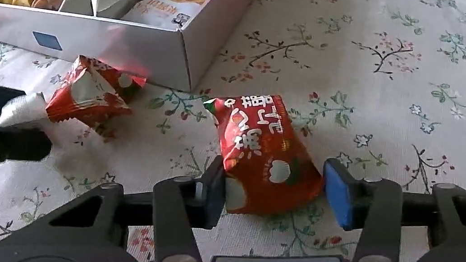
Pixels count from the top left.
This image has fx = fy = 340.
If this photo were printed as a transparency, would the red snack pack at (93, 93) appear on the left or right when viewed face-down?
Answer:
right
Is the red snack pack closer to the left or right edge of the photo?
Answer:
left
